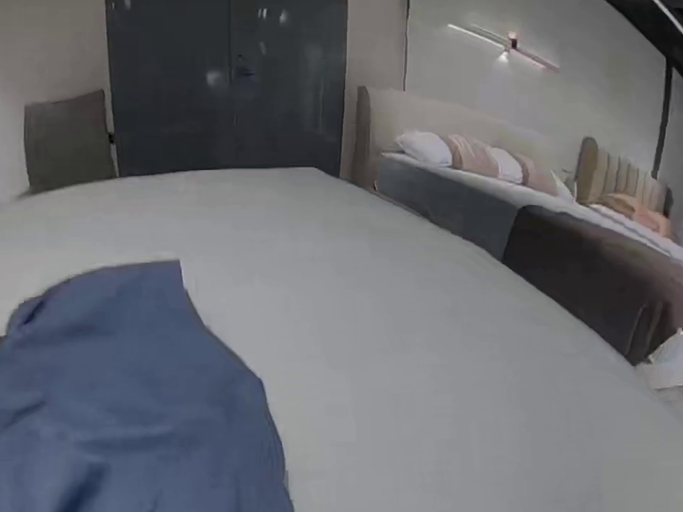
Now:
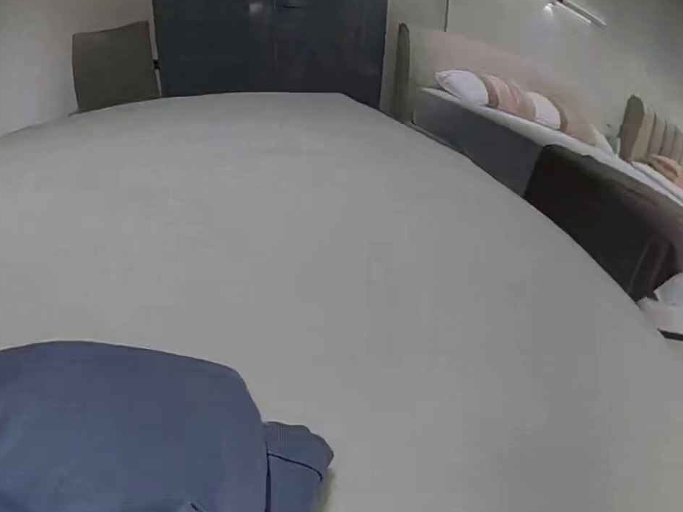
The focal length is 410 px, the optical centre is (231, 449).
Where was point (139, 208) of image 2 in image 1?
hidden
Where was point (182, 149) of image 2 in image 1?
[131, 260]
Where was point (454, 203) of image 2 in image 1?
[512, 343]
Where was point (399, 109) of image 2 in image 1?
[360, 176]
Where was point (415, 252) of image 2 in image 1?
[514, 485]
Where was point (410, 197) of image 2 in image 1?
[462, 344]
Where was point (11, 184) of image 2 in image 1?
out of view
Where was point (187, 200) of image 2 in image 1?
hidden
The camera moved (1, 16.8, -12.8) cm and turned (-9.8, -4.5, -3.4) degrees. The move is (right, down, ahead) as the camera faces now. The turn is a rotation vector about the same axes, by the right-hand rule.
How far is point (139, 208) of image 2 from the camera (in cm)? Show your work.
Match in image 1: hidden, so can't triangulate
Depth by eye ≈ 37.3 cm
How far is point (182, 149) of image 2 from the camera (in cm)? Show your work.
Match in image 1: (131, 260)
Lens distortion: too large to triangulate
Depth by eye ≈ 51.1 cm
